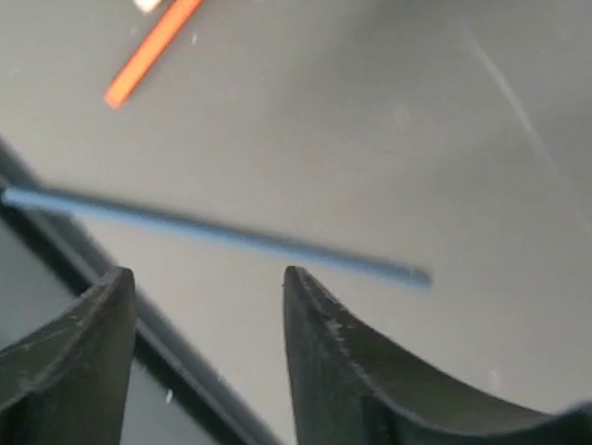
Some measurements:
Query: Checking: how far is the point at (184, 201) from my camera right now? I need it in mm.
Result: Around 250 millimetres.
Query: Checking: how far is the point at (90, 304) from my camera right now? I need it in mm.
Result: Around 112 millimetres.
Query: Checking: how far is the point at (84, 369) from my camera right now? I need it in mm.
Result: Around 86 millimetres.
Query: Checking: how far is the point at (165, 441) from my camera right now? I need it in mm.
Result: Around 357 millimetres.
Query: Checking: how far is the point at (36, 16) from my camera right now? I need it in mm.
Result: Around 215 millimetres.
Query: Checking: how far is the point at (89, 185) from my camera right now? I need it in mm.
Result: Around 259 millimetres.
